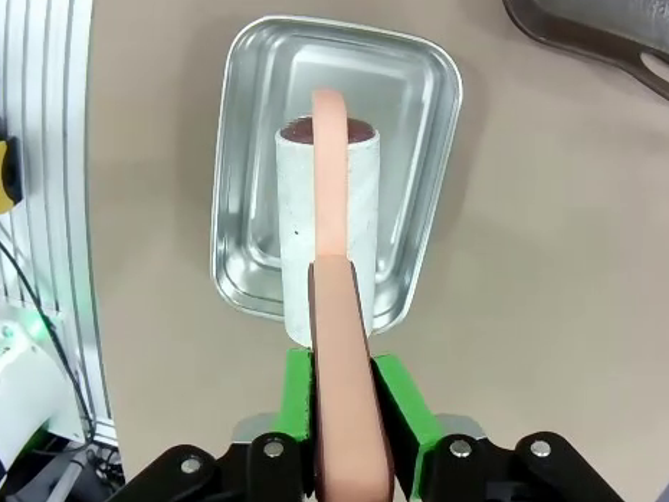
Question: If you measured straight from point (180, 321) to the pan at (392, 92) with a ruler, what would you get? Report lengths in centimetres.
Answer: roughly 24.1 centimetres

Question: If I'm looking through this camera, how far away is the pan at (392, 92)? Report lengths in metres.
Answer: roughly 0.316 metres

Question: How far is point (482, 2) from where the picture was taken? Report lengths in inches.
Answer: roughly 11.2 inches

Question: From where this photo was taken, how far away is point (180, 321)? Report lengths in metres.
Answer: roughly 0.407 metres

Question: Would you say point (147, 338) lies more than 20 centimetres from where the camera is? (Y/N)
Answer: Y

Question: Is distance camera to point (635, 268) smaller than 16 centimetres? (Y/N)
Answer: N

